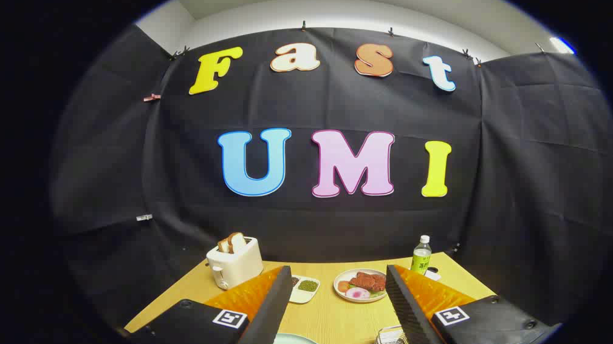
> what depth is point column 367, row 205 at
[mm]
~835 mm
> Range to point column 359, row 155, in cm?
~83.0 cm
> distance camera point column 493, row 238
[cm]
~61.5 cm
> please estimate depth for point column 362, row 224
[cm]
~83.9 cm
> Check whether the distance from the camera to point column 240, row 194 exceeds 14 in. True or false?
true
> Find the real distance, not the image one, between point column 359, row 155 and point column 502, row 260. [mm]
~969 mm
